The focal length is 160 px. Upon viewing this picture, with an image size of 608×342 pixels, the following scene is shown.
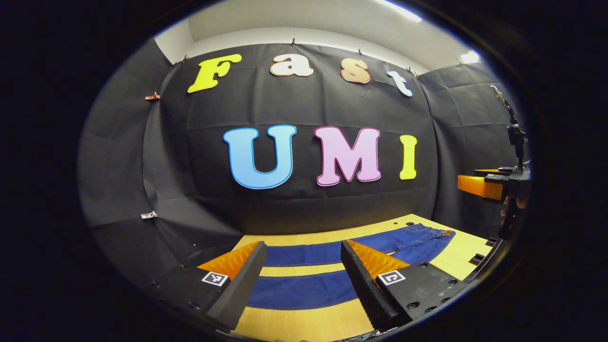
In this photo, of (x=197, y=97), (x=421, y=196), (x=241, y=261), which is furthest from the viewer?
(x=421, y=196)

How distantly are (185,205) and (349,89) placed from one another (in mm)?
1173

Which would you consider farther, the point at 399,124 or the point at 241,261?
the point at 399,124

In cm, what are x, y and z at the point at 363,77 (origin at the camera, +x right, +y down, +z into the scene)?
(36.6, -66.6, 70.3)

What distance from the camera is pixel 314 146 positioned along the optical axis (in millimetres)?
696

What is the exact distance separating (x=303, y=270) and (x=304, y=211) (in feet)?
1.154

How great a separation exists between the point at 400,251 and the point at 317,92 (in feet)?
3.123

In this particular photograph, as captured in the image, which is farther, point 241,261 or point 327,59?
point 327,59

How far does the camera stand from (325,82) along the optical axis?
68.0 cm

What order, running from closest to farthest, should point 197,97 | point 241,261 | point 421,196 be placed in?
point 241,261 → point 197,97 → point 421,196

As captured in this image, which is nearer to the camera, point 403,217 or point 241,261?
point 241,261

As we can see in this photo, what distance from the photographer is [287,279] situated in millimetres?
406

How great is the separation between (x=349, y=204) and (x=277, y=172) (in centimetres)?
42.6

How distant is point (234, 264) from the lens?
0.301ft

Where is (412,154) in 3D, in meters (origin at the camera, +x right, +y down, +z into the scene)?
(0.667, -0.131, 0.754)

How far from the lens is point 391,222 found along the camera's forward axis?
0.842m

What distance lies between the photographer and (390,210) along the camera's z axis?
81.8 cm

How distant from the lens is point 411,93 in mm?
751

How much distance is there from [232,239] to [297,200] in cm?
48.5

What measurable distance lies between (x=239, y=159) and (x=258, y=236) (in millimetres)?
511

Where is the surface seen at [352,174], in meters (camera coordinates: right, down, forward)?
(0.240, 0.004, 0.718)

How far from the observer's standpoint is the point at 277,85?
2.132ft

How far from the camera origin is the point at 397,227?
0.746 metres
